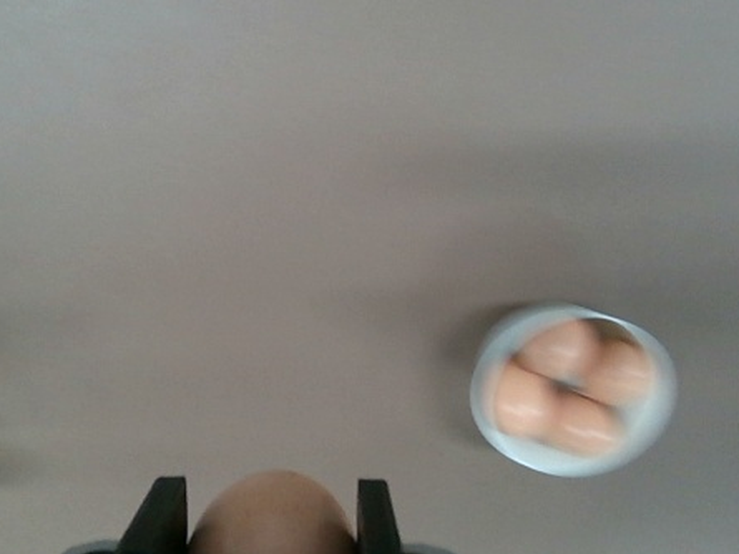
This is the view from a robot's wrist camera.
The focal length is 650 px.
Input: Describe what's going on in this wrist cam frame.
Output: A gripper at the bottom edge has a brown egg between its two dark fingers. To the right, a pale round bowl holds four more brown eggs on a plain greyish surface. The bowl area looks a bit blurry.
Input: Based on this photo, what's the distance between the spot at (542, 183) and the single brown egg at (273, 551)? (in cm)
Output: roughly 34.4 cm
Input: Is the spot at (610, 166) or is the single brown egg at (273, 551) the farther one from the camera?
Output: The farther one is the spot at (610, 166).
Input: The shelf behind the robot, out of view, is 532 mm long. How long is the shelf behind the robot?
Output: The shelf is 532 mm long.
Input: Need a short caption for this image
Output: Gripper with egg near a bowl of eggs
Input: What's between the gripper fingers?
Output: A brown egg
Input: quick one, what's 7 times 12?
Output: 7 times 12 is 84.
